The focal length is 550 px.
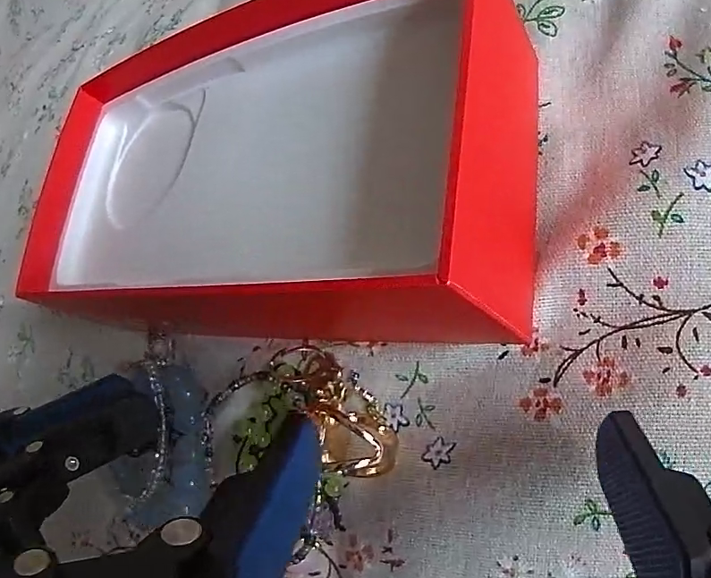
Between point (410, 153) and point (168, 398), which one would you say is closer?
point (410, 153)

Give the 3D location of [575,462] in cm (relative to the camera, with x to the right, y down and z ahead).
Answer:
(5.4, 4.4, 12.6)

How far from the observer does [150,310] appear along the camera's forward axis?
15.9cm

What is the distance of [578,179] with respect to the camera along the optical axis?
0.146m

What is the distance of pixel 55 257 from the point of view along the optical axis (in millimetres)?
198

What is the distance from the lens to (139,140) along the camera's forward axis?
206mm

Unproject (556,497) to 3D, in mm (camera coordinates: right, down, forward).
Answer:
(49, 53, 125)

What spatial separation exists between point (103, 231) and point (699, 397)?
0.207m

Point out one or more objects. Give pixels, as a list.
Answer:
- green bracelet (265,422)

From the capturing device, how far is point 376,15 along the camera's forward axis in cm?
14.1

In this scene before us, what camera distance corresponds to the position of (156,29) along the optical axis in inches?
11.17

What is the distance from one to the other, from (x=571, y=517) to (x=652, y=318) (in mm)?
55

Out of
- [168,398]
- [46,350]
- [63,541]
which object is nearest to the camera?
[168,398]

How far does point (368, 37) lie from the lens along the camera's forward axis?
0.144 meters

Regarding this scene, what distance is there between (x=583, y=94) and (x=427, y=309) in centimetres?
9.4

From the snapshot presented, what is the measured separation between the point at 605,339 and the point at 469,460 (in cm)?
4.9

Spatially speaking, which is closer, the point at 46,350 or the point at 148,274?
the point at 148,274

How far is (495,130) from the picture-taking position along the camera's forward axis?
0.373ft
